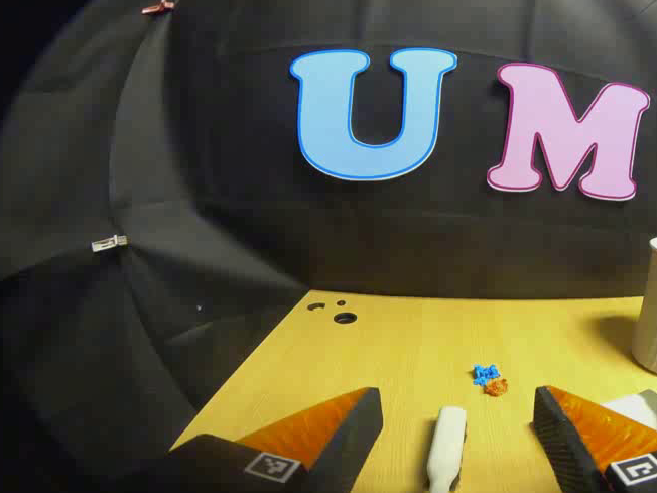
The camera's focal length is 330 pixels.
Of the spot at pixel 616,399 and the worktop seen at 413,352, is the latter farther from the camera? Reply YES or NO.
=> YES
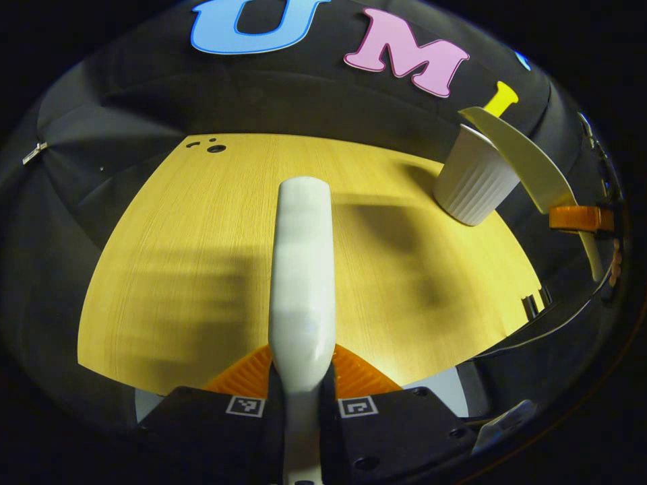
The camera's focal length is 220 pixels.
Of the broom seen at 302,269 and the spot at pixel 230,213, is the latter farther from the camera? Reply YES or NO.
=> YES
